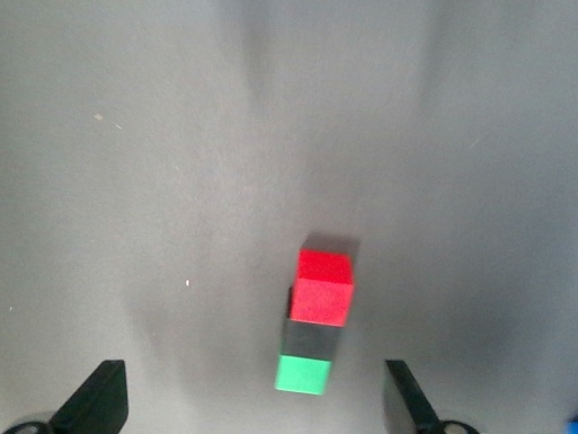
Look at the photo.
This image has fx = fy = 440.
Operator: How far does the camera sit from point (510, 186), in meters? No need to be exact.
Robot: Approximately 0.27m.
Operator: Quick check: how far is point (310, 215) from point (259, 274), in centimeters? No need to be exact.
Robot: 6cm
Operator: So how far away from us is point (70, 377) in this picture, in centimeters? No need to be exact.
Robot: Maybe 36cm.
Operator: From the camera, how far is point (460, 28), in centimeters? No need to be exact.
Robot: Looks like 23cm.
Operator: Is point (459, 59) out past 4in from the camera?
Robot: Yep.
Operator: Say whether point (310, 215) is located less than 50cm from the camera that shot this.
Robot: Yep.
